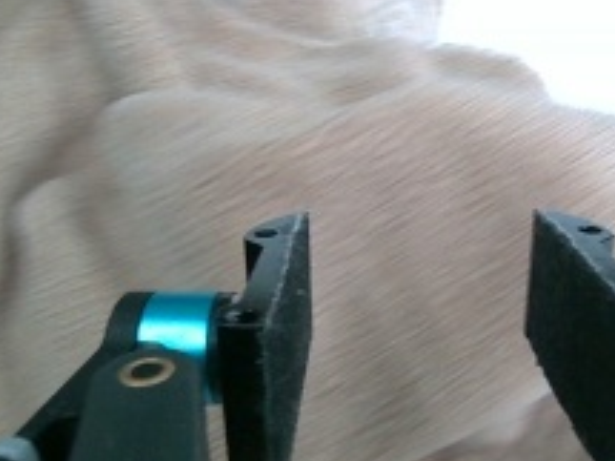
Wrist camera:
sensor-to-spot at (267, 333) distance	7 centimetres
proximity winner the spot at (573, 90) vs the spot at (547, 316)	the spot at (547, 316)
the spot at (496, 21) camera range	31 centimetres
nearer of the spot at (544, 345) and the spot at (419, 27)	the spot at (544, 345)
